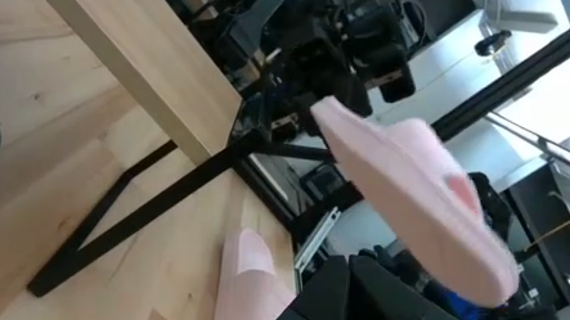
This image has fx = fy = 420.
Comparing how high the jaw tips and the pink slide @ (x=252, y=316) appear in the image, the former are higher.
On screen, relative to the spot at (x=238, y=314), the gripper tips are higher.
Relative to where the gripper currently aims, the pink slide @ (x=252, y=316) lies 7.1 cm left and 22.6 cm down.
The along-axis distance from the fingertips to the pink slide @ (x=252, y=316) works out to 29.6 cm.
